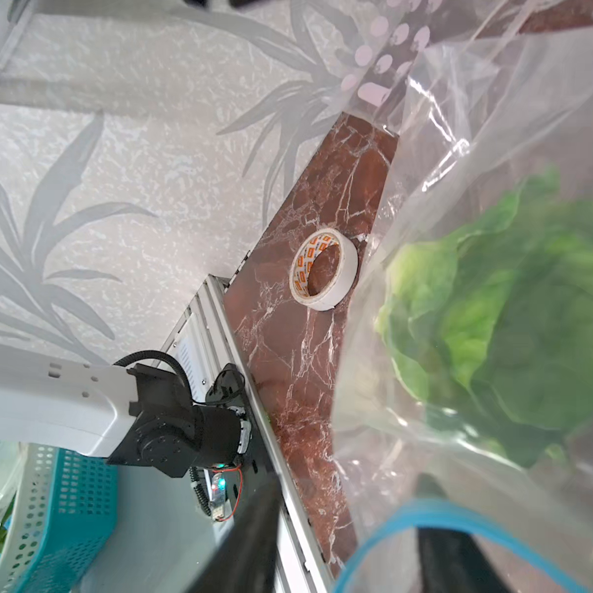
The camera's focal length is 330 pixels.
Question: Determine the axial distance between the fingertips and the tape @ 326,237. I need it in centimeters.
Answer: 34.4 centimeters.

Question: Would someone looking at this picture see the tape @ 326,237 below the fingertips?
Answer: No.

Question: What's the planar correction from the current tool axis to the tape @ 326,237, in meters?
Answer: Left 0.025 meters, down 0.035 meters.

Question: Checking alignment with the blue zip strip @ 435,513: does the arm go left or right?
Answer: Right.

